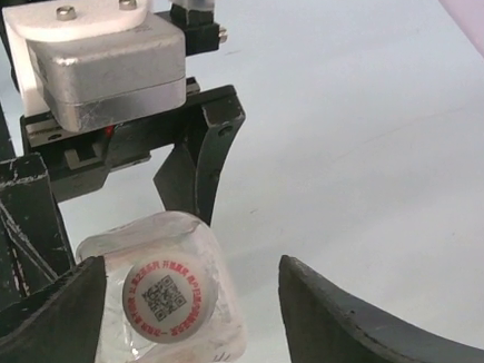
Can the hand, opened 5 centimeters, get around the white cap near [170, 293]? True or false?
True
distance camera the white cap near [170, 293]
Roughly 14.3 centimeters.
